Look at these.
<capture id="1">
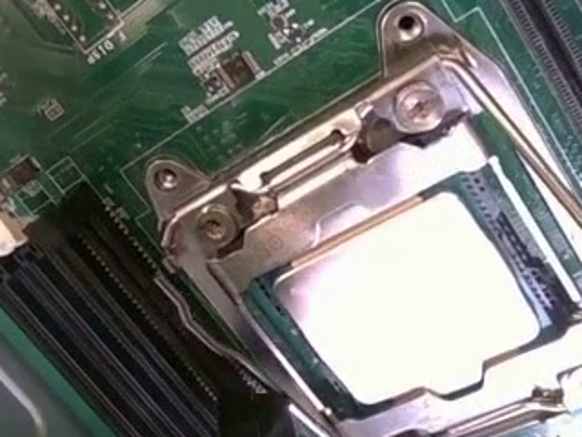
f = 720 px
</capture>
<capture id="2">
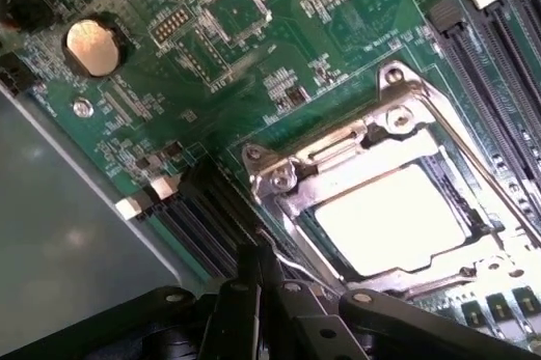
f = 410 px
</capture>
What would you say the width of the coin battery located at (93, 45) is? ~2.1 cm
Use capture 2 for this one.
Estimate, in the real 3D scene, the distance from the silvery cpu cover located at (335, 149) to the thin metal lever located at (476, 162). ~4.6 cm
